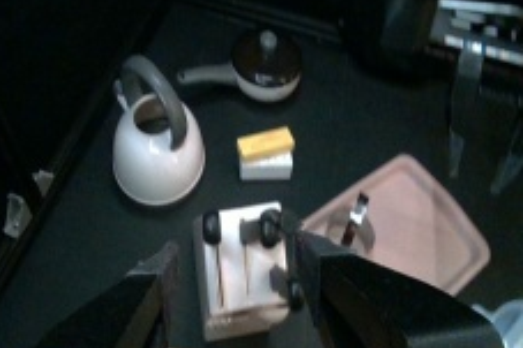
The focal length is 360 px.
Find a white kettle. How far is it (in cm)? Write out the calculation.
Location: (160, 148)
Edge pixels: (116, 131), (199, 131)
Size in the image = 199 − 116 = 83 px
Real size ≈ 10.3 cm
Distance = focal length × real size / size in the image = 360 × 10.3 / 83 = 44.7 cm
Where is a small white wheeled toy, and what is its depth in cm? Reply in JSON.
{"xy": [245, 268], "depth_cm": 30.0}
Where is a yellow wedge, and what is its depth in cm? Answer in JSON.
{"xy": [273, 153], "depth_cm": 47.8}
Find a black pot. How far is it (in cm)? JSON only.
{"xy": [268, 56], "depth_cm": 54.5}
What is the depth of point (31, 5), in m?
0.380
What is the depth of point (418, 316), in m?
0.079
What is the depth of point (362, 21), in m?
0.604
